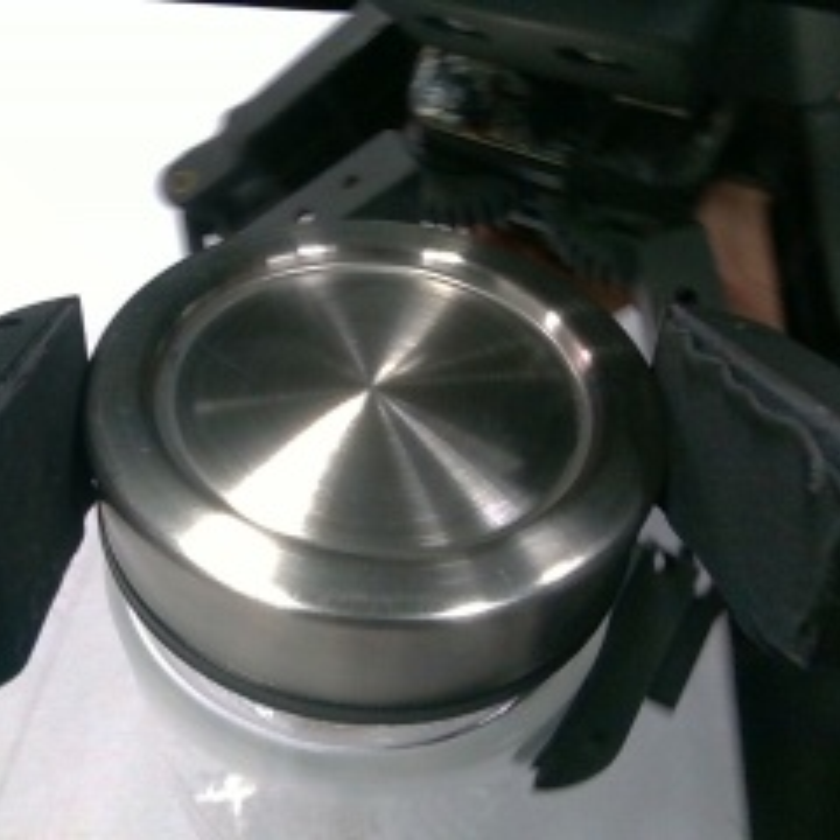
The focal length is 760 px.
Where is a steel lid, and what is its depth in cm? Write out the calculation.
Position in the image: (369, 404)
Opposite edges: (96, 470), (659, 470)
Span in the image = 659 - 96 = 563 px
Actual span ≈ 6.8 cm
Depth = focal length × actual span / span in the image = 760 × 6.8 / 563 = 9.2 cm
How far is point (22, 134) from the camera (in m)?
0.397
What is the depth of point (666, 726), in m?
0.219
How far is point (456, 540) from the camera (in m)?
0.084
